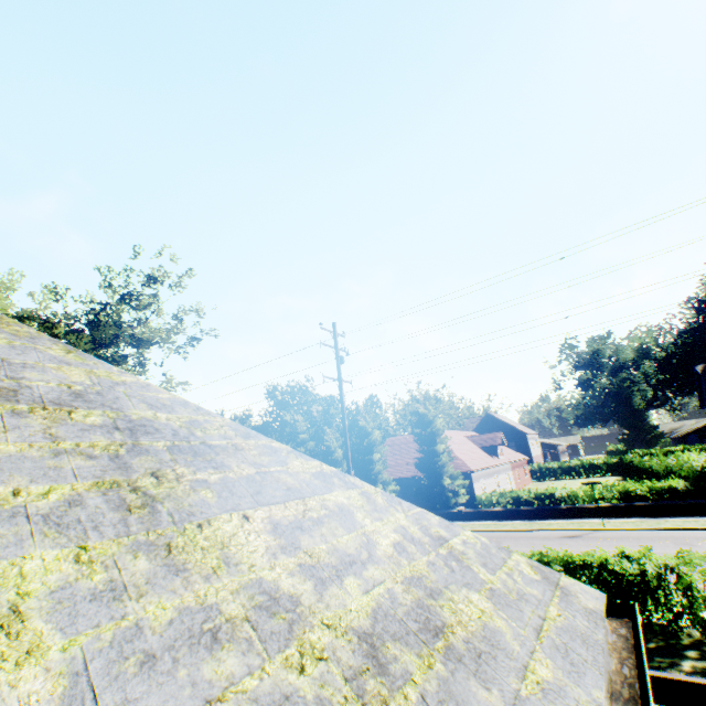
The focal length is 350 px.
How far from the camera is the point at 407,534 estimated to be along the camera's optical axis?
247cm

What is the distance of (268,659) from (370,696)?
396 millimetres

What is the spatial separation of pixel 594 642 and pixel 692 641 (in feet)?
33.1

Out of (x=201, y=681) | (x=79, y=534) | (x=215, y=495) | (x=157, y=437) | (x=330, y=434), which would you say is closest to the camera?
(x=201, y=681)

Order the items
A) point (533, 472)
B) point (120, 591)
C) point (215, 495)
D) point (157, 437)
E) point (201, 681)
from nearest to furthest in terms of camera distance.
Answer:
1. point (201, 681)
2. point (120, 591)
3. point (215, 495)
4. point (157, 437)
5. point (533, 472)

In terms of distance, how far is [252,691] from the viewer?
3.68 feet

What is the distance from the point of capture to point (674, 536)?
16.6m

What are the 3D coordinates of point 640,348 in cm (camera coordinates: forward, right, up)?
(7094, 5775, 100)

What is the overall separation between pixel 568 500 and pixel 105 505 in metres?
29.4

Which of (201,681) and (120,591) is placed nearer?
(201,681)

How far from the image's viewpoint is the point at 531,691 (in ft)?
5.35

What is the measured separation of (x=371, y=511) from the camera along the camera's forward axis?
2.55 metres

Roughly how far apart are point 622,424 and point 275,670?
95.1 meters

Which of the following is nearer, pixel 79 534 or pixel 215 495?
pixel 79 534

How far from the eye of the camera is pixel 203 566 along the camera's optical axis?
1.48 m

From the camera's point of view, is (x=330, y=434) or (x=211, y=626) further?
(x=330, y=434)

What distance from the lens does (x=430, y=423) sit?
3098 cm

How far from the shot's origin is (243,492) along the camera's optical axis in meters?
2.09

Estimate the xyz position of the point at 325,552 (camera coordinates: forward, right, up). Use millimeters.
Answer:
(1911, -146, -1078)

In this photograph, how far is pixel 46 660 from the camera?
0.97 m

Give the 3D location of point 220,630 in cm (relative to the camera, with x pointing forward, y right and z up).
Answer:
(126, -47, -99)

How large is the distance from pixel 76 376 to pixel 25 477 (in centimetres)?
120

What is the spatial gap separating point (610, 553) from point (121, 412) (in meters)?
19.9
